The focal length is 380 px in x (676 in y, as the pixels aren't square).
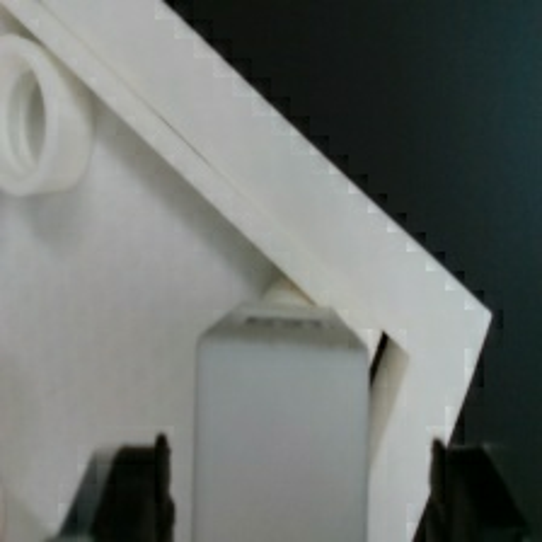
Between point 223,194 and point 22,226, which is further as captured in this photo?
point 22,226

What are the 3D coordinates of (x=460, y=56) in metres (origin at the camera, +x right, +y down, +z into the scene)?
(0.071, -0.045, 0.146)

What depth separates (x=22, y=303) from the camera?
172mm

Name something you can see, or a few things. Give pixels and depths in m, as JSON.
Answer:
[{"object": "round socket", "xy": [30, 122], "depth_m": 0.157}, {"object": "leg", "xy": [284, 412], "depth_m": 0.066}, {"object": "tabletop", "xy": [458, 153], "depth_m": 0.149}]

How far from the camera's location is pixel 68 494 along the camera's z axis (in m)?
0.178

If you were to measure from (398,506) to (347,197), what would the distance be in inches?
2.53

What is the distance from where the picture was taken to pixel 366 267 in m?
0.131

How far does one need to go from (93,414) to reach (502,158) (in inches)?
7.15

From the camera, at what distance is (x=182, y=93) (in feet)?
0.434

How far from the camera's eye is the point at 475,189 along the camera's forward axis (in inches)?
5.90

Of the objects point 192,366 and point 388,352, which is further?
point 192,366

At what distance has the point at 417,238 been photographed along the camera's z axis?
0.505ft

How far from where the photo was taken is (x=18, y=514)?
0.182m

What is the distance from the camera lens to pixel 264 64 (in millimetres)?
154

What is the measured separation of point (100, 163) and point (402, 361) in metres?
0.129

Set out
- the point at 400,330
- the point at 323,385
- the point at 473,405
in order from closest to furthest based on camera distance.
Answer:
the point at 323,385 → the point at 400,330 → the point at 473,405

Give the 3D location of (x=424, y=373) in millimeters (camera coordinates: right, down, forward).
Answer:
(52, 21, 132)

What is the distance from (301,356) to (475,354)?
9.1 cm
